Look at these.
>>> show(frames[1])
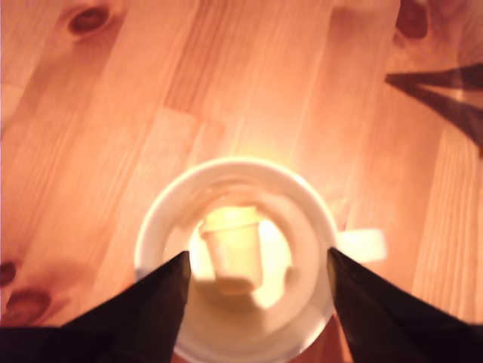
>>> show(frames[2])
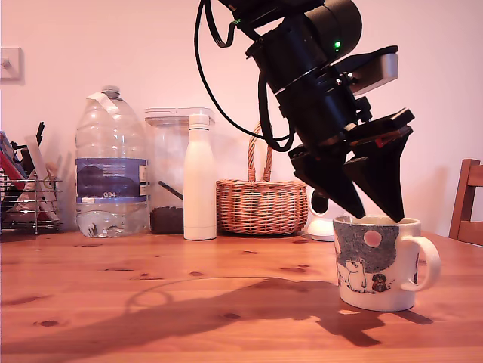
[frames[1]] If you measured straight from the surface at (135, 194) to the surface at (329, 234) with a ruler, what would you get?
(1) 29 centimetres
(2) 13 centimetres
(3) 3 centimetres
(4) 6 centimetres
(2)
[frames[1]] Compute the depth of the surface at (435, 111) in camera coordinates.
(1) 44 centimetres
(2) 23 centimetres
(2)
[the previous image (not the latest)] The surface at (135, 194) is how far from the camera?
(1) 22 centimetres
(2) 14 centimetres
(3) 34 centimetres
(1)
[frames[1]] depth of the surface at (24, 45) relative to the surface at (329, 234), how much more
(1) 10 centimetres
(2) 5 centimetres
(1)
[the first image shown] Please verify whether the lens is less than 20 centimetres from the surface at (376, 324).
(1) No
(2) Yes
(2)
